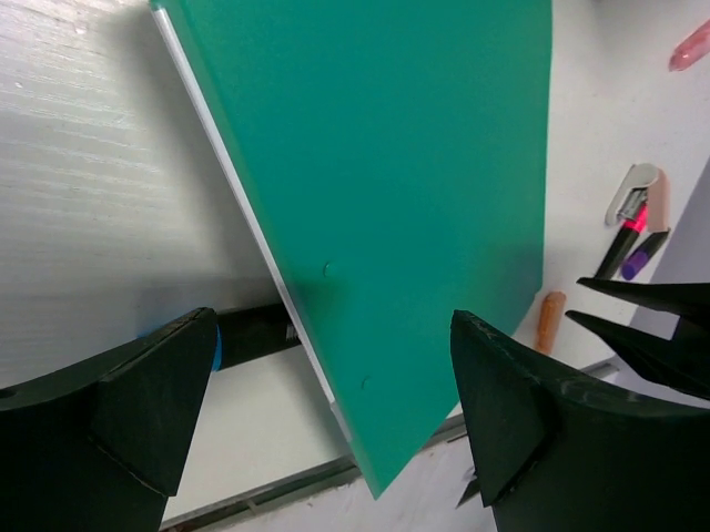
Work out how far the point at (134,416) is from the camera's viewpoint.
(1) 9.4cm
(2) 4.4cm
1
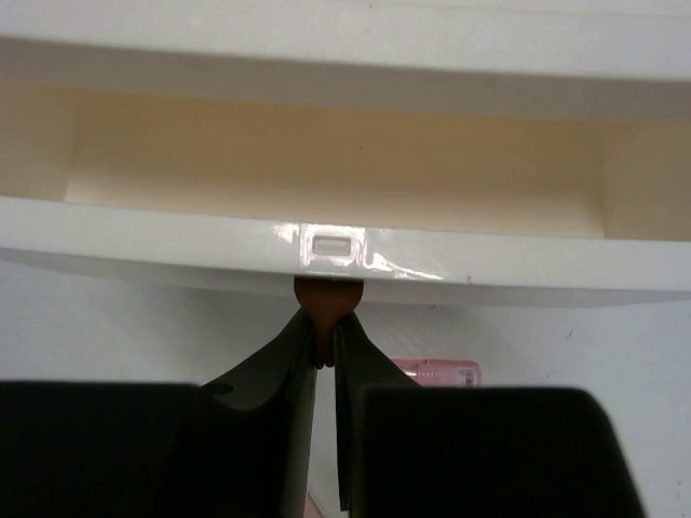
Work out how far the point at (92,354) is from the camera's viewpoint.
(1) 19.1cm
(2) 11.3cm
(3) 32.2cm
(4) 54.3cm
3
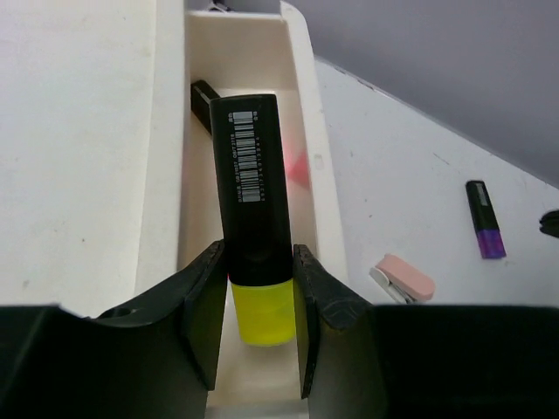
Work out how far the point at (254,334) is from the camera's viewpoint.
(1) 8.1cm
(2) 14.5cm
2
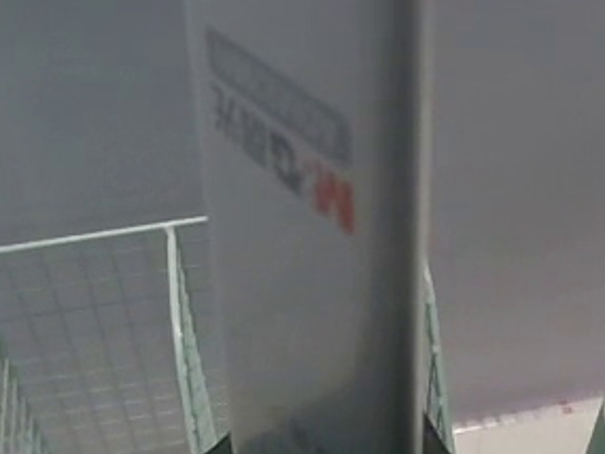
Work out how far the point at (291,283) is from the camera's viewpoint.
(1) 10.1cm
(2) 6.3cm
2
